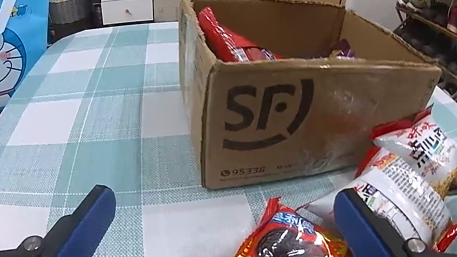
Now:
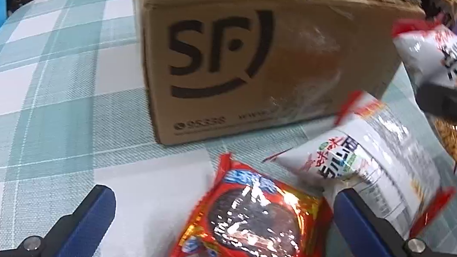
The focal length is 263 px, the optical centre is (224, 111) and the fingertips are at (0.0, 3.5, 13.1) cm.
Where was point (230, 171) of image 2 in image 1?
[277, 213]
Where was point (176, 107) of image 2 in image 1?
[225, 157]
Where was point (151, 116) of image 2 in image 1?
[201, 163]
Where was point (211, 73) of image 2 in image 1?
[259, 130]
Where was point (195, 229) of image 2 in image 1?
out of view
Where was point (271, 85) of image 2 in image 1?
[306, 140]
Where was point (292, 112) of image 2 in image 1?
[322, 164]
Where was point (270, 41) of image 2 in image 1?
[309, 104]
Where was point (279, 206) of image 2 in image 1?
[314, 245]
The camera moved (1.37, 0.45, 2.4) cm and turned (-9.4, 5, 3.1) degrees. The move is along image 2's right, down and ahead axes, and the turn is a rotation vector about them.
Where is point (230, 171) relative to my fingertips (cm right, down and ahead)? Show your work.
Match in image 1: (277, 213)
Lens distortion: too large to triangulate
Depth ≈ 13.5 cm
Right of the camera = (x − centre x) × depth ÷ focal length = (230 − 224) × 13.5 ÷ 263 = 0.3 cm
Down from the camera = (y − centre y) × depth ÷ focal length = (171 − 111) × 13.5 ÷ 263 = 3.1 cm
Offset = (right, down, depth) − fingertips = (0.3, 3.1, 13.5) − (0.0, 3.5, 13.1) = (0.3, -0.4, 0.4) cm
Is that point where the fingertips would close? maybe
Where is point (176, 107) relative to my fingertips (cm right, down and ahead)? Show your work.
Match in image 1: (225, 157)
Lens distortion: small
Corrected for the turn = (225, 157) rotated by (9.4, -5, -3.1) degrees = (203, 114)
Shift in x = 203 − 176 = 27 px
Pixels from centre = 203 − 224 = -21 px
Depth = (focal length × move right − pixels from centre × move ahead) ÷ shift = (263 × 1.37 − (-21) × 2.4) ÷ 27 = (360.31 − (-50.4)) ÷ 27 = 410.71 ÷ 27 = 15.2 cm
Right of the camera = (x − centre x) × depth ÷ focal length = (176 − 224) × 15.2 ÷ 263 = -2.8 cm
Down from the camera = (y − centre y) × depth ÷ focal length = (107 − 111) × 15.2 ÷ 263 = -0.2 cm
Offset = (right, down, depth) − fingertips = (-2.8, -0.2, 15.2) − (0.0, 3.5, 13.1) = (-2.8, -3.7, 2.1) cm
Is that point where the fingertips would close? no
